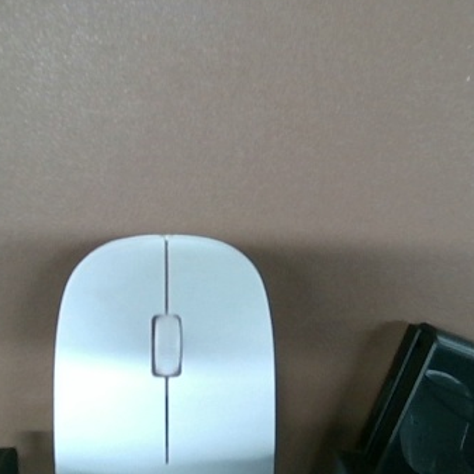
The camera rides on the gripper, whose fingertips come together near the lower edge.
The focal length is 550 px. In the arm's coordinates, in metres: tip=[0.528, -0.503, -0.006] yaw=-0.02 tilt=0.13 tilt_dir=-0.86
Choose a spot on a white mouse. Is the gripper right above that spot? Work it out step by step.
White mouse: pixel (166, 407)
Where the gripper would land: (176, 464)
Error right in the image ≈ -0.003 m
Error up in the image ≈ 0.027 m
Image right, in the arm's axes = (cos(yaw), sin(yaw)) = (cos(-0.02), sin(-0.02)) = (1.000, -0.020)
Image up, in the arm's axes = (-sin(yaw), cos(yaw)) = (0.020, 1.000)
Move = error right · image right + error up · image up = -0.003 · (1.000, -0.020) + 0.027 · (0.020, 1.000) = (-0.002, 0.027) m
Goal = tip + move = (0.528, -0.503) + (-0.002, 0.027) = (0.526, -0.476) m
Length of the move = √((-0.002)² + 0.027²) = 0.027 m
Lined up (within 0.02 m)? 0.027 ≥ 0.02, so no
